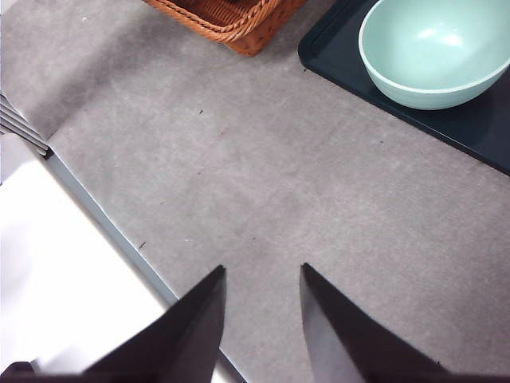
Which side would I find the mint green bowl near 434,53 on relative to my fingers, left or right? Should be right.
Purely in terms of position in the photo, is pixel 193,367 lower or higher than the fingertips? In the photo, pixel 193,367 appears lower than the fingertips.
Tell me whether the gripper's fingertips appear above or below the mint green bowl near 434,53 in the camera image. In the camera image, the gripper's fingertips are below the mint green bowl near 434,53.
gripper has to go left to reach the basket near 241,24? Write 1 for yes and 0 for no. 1
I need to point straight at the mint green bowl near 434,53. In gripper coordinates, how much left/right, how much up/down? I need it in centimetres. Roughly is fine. Shift 16 centimetres right and 7 centimetres up.
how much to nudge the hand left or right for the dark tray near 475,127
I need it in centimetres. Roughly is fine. My estimate is 18 centimetres right.
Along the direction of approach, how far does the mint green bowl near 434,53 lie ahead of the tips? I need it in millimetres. About 257 millimetres, forward only.
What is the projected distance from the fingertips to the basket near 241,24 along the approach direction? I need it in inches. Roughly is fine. That'd be 11 inches.
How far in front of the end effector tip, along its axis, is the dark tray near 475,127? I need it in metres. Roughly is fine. I'd say 0.20 metres.
